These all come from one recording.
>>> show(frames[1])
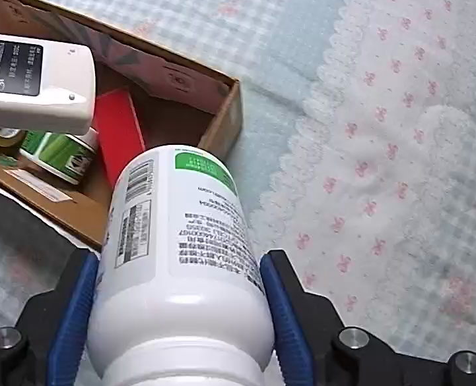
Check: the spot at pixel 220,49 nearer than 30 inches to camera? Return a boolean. true
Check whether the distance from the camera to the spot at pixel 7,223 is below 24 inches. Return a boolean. true
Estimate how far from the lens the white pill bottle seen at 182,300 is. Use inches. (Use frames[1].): 3.5 inches
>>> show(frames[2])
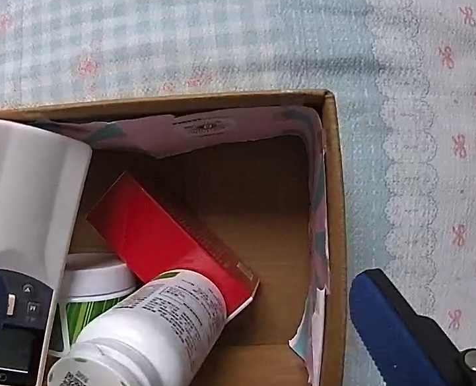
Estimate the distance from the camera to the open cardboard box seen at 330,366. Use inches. 6.6 inches
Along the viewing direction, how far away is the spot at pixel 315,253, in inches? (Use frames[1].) 14.5 inches
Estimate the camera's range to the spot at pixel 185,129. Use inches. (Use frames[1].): 15.5 inches
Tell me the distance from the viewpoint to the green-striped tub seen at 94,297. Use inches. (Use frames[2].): 8.6 inches
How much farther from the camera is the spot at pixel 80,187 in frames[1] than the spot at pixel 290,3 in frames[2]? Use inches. 5.2 inches
